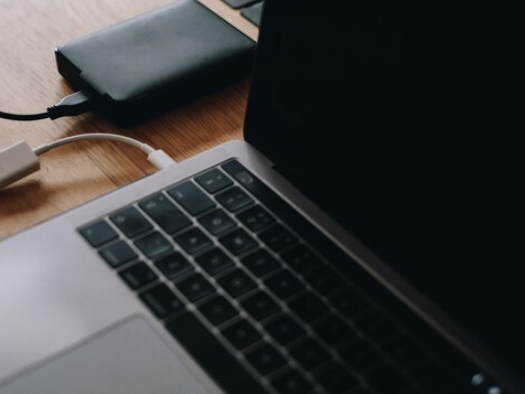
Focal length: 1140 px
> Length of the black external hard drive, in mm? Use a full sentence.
Taking its longest dimension, the black external hard drive measures about 110 mm.
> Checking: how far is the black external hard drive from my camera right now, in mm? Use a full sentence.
The black external hard drive lies at roughly 643 mm from the camera.
